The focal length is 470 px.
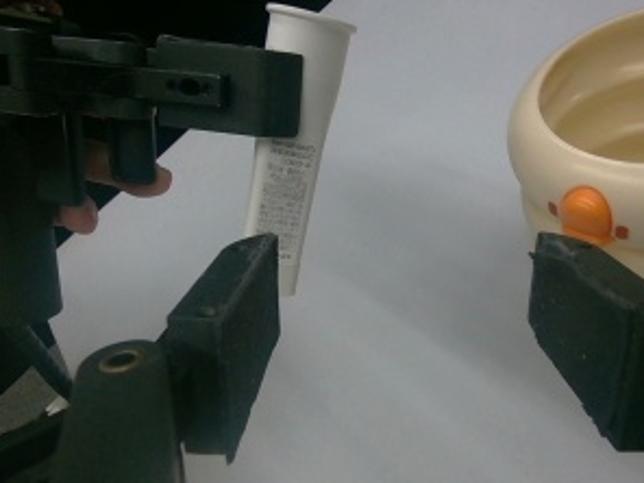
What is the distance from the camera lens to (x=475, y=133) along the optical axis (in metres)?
0.308

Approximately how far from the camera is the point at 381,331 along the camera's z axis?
0.827 feet

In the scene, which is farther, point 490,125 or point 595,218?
point 490,125

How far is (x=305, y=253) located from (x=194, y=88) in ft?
0.634

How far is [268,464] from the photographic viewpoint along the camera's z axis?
0.239 metres

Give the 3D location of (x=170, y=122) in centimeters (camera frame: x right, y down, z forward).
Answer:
(-4.2, -3.3, 13.6)

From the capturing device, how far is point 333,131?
38.5cm

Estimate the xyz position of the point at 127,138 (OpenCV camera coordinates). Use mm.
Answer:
(-71, -38, 180)

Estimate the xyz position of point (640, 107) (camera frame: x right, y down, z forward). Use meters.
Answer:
(0.139, -0.058, 0.193)

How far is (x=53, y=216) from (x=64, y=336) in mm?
242

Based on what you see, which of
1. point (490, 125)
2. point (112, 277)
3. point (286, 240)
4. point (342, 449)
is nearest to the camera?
point (286, 240)

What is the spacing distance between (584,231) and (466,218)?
129 mm

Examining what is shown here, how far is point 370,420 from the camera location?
0.226 metres

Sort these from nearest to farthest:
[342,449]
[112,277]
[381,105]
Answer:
1. [342,449]
2. [381,105]
3. [112,277]

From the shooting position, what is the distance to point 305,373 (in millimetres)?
260

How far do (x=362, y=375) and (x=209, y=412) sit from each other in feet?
0.597

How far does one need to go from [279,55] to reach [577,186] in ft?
0.314

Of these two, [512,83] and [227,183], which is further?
[227,183]

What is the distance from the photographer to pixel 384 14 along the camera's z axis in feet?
1.535

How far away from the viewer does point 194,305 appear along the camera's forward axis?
7.2 centimetres

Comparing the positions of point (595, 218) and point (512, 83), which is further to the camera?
point (512, 83)

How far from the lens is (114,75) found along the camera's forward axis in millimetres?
129

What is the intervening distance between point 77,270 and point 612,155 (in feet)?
1.412
